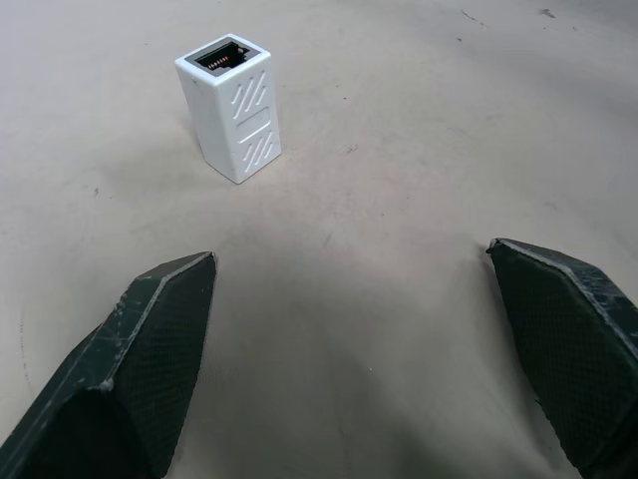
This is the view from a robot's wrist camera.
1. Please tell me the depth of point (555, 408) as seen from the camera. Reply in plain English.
The distance between the lens and point (555, 408) is 2.8 in.
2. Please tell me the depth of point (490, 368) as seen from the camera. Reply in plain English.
The distance between the lens and point (490, 368) is 3.4 in.
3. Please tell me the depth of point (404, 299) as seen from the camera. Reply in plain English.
The distance between the lens and point (404, 299) is 3.9 in.
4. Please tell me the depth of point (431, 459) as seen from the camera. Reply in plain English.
The distance between the lens and point (431, 459) is 3.0 in.
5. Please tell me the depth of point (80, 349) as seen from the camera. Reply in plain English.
The distance between the lens and point (80, 349) is 2.4 in.
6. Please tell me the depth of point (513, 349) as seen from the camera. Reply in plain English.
The distance between the lens and point (513, 349) is 3.5 in.
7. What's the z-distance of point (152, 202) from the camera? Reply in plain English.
The depth of point (152, 202) is 4.8 in.
